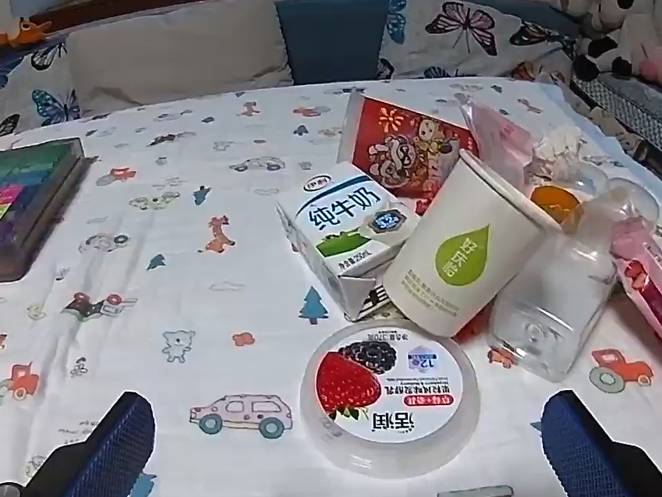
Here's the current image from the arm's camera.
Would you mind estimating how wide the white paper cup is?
2.1 inches.
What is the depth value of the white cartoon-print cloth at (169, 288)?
12.7 inches.
